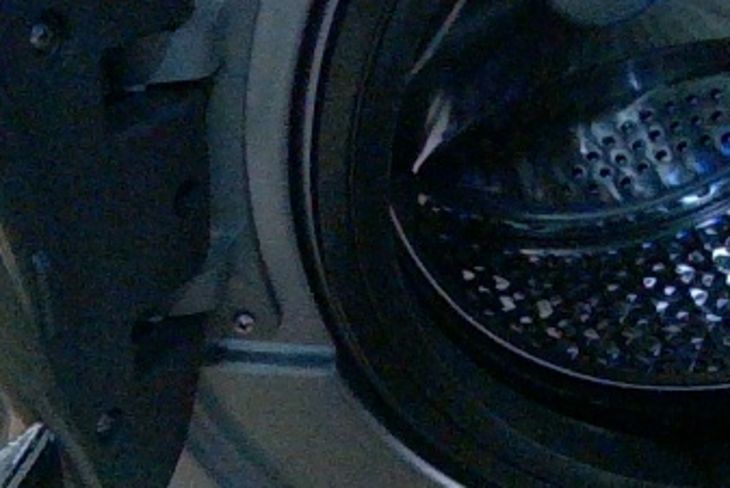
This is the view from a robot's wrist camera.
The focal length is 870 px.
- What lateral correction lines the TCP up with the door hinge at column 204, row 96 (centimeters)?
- About 4.8 centimeters to the left.
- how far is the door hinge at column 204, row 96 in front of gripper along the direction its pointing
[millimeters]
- 199 millimeters in the pointing direction.
